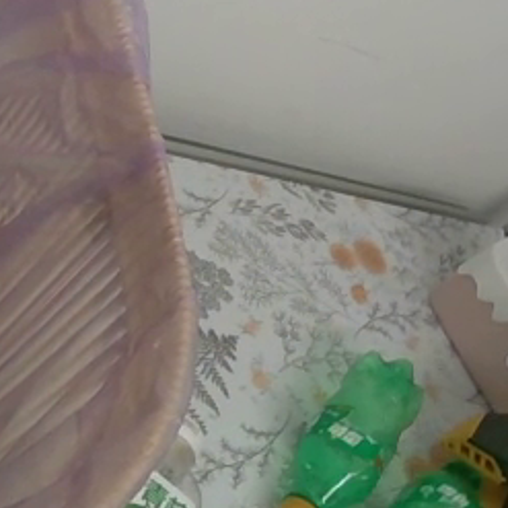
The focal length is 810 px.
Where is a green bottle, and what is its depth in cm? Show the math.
Location: (346, 449)
Endpoints: (310, 428), (381, 470)
Span in the image = √((381 − 310)² + (470 − 428)²) = 82 px
True span ≈ 5.6 cm
Depth = focal length × true span / span in the image = 810 × 5.6 / 82 = 55.3 cm
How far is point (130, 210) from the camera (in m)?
0.215
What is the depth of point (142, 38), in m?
0.248
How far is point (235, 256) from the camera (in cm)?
66.8
